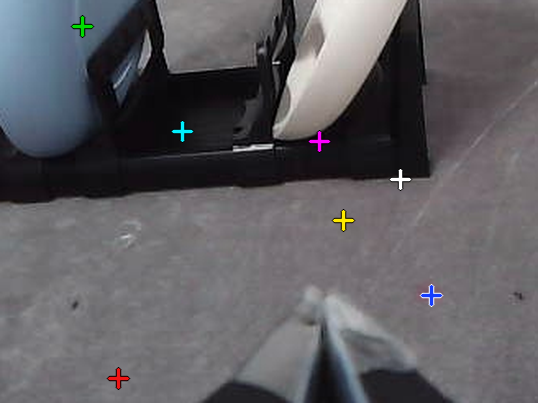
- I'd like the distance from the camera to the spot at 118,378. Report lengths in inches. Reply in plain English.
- I'd estimate 11.9 inches.
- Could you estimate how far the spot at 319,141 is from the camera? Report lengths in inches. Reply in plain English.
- Maybe 14.9 inches.
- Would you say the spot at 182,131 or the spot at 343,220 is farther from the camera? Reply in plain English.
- The farther one is the spot at 182,131.
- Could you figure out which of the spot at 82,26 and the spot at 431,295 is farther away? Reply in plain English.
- I think the spot at 82,26.
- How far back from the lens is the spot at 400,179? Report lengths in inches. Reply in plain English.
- The camera is 14.8 inches from the spot at 400,179.
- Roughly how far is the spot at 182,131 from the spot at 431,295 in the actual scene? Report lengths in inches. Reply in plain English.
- I get 8.1 inches.
